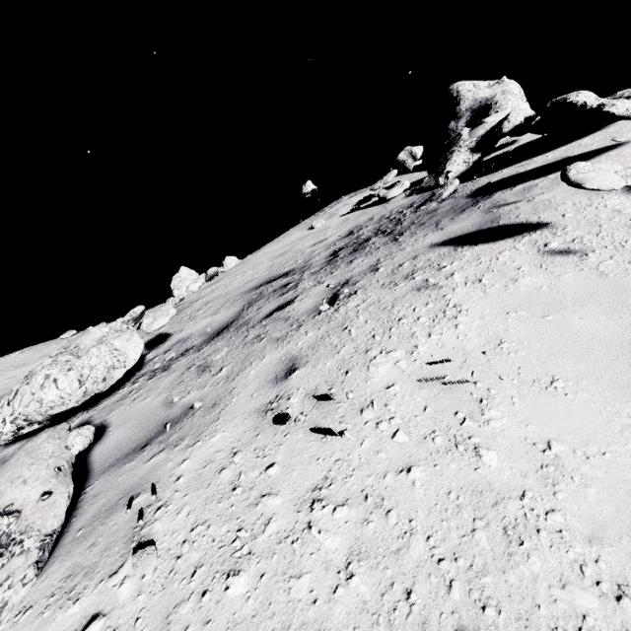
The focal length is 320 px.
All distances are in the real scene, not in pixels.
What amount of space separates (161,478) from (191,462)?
22cm

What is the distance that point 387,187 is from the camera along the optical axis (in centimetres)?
970

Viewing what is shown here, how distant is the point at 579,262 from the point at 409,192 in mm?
6909

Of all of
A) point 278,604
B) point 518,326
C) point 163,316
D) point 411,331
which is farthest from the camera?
point 163,316

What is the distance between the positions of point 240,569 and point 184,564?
30cm

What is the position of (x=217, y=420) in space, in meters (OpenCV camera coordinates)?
(-0.77, 0.82, 2.47)

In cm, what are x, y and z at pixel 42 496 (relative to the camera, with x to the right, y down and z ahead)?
(-178, 118, 206)

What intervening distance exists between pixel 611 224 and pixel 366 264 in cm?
267

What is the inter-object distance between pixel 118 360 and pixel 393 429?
3.56m

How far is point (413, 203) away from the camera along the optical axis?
7.35 m

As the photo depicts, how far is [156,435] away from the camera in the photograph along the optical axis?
276cm

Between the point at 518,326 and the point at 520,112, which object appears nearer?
the point at 518,326

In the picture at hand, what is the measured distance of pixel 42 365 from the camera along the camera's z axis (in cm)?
362

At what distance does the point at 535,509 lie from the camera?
1.22 metres

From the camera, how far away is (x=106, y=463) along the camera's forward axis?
2715 millimetres

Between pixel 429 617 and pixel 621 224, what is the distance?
11.1ft

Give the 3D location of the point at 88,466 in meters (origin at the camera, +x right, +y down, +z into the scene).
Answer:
(-2.05, 1.36, 2.84)

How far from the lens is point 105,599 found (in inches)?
56.5

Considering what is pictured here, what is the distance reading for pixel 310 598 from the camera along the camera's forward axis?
1.18 meters

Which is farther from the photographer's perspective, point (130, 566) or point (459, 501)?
point (130, 566)

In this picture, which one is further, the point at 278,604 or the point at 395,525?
the point at 395,525

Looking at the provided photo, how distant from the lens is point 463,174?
731cm

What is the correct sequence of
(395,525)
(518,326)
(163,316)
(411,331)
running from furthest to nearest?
1. (163,316)
2. (411,331)
3. (518,326)
4. (395,525)
